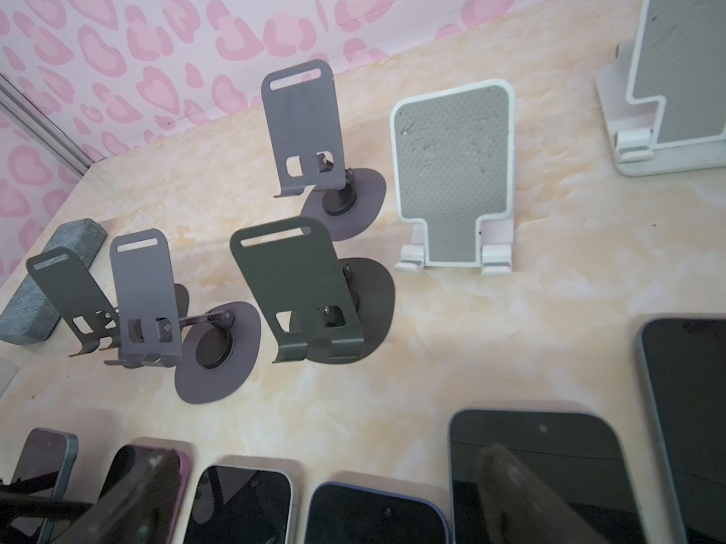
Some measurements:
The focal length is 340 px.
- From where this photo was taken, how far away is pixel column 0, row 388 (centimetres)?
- 19.2 centimetres
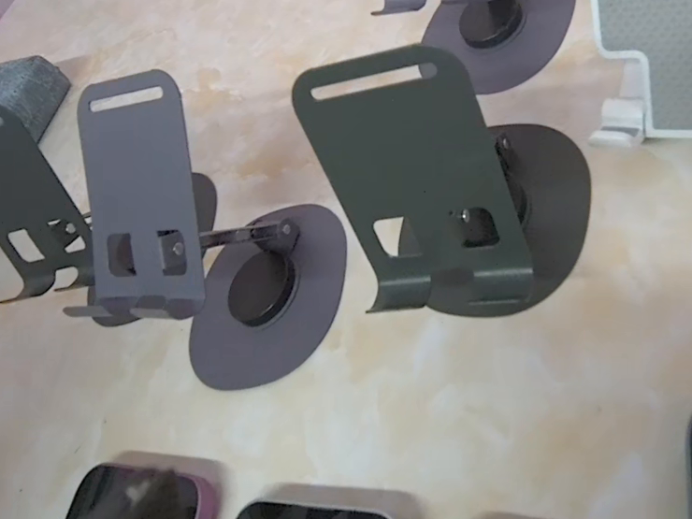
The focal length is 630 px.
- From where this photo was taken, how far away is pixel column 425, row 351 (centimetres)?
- 24.4 centimetres
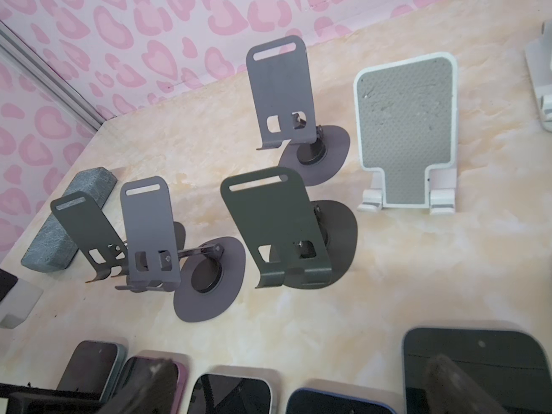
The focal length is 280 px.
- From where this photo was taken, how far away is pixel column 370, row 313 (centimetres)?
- 19.6 centimetres
